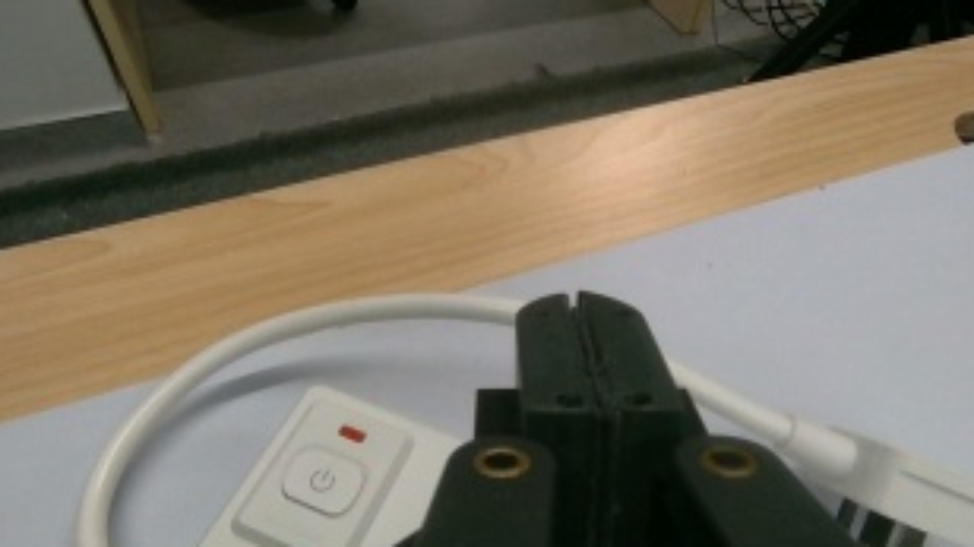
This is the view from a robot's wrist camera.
The power button near (324, 479) is approximately two centimetres in width.
